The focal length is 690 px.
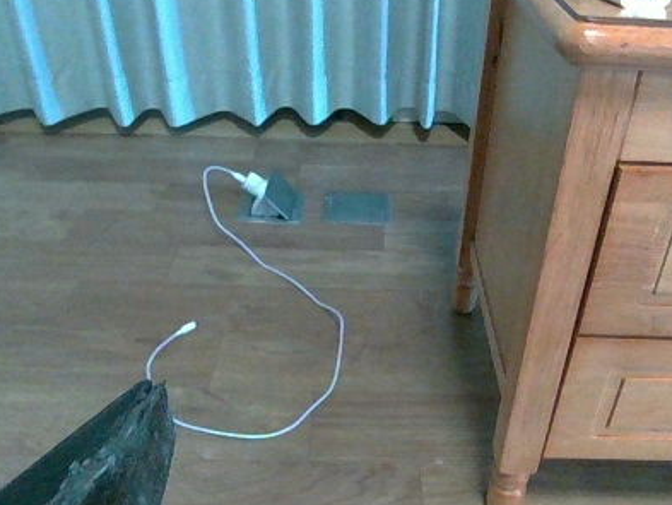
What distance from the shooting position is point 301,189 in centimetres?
134.2

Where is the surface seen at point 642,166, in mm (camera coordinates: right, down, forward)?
(210, -59, 457)

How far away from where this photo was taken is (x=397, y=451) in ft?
2.560

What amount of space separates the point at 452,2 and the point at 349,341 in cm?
82.2

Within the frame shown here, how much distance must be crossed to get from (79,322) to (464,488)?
1.939 feet

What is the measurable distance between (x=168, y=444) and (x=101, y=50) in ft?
4.900

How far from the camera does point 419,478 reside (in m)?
0.745

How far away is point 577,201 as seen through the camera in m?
0.470

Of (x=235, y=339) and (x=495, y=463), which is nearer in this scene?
(x=495, y=463)

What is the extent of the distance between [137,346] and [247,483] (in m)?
0.294

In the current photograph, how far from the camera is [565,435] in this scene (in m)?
0.604

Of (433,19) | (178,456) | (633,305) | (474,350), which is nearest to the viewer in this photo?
(633,305)

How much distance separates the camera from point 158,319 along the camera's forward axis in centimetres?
99.9

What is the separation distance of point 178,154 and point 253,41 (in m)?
0.285

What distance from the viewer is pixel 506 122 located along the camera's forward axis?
672 millimetres

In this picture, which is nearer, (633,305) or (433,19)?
(633,305)

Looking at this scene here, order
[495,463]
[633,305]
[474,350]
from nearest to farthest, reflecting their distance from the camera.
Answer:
1. [633,305]
2. [495,463]
3. [474,350]

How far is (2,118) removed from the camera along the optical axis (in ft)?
5.206

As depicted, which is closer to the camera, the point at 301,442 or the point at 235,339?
the point at 301,442

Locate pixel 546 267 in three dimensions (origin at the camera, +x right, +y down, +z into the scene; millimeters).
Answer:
(157, 12, 501)

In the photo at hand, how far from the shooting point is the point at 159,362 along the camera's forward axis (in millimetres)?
920

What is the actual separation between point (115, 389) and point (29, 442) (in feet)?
0.378

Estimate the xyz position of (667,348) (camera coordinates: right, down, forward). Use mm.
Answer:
(271, 78, 540)
